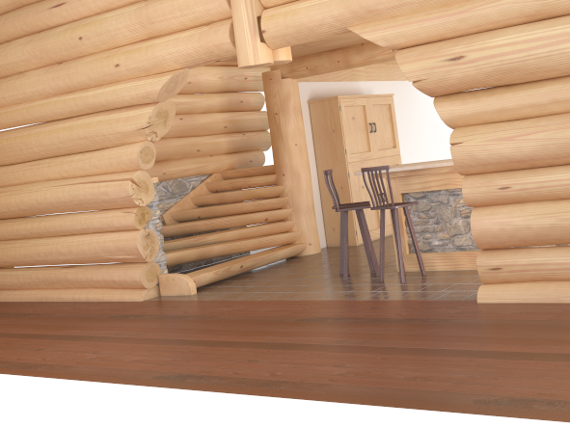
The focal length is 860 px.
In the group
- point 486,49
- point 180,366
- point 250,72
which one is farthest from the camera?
point 250,72

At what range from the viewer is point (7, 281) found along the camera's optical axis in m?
12.4

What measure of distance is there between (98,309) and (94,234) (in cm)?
119

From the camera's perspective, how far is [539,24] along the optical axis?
7431 millimetres

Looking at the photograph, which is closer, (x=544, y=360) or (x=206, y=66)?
(x=544, y=360)

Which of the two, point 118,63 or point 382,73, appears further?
point 382,73

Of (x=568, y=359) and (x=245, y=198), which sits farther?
(x=245, y=198)

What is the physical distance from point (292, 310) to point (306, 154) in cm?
500

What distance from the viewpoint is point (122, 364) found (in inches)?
287

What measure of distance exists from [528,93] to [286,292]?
3.74m

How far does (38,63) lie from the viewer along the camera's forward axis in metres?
11.5

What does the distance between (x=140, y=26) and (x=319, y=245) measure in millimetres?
4862

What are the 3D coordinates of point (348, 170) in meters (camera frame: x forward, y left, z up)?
(13.64, -1.01, 0.69)

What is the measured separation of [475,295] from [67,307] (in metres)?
5.30

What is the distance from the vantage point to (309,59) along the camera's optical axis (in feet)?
42.0

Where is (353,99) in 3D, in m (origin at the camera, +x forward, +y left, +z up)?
(13.89, -1.12, 1.86)

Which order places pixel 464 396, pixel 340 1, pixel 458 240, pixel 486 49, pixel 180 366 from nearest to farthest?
pixel 464 396, pixel 180 366, pixel 486 49, pixel 340 1, pixel 458 240

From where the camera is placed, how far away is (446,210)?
1004cm

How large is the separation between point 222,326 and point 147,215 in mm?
2869

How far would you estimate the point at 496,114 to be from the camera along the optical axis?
7.84 meters

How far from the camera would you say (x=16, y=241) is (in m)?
12.2

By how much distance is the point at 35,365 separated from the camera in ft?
25.2

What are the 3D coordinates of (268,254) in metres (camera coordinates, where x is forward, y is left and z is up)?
(12.34, 0.24, -0.59)
